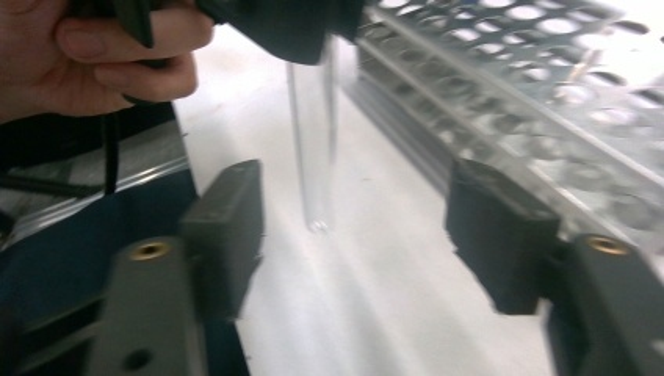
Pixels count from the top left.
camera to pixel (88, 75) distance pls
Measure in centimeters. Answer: about 17.2 centimeters
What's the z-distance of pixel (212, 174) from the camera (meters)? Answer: about 0.250 meters
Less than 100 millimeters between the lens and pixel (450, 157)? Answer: no
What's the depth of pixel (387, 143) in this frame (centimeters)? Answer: about 24.9 centimeters
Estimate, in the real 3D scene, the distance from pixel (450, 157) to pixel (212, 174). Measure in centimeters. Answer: about 16.9 centimeters
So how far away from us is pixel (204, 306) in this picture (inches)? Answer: about 3.0 inches
